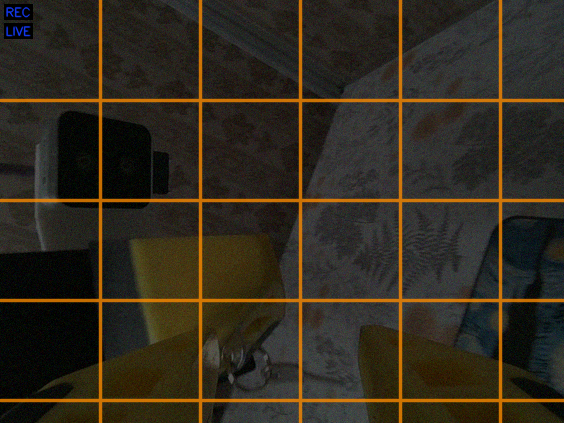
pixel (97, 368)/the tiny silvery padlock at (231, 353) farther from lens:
The tiny silvery padlock at (231, 353).
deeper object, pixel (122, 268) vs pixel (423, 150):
Pixel (423, 150).
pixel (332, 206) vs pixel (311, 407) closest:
Pixel (311, 407).
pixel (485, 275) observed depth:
20.0 centimeters.
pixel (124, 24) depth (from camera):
62.5 centimeters.
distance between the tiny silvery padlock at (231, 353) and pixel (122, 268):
4.4 centimeters.
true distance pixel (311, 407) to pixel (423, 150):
33.5 centimeters.
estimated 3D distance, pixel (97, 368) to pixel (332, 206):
50.1 centimeters.
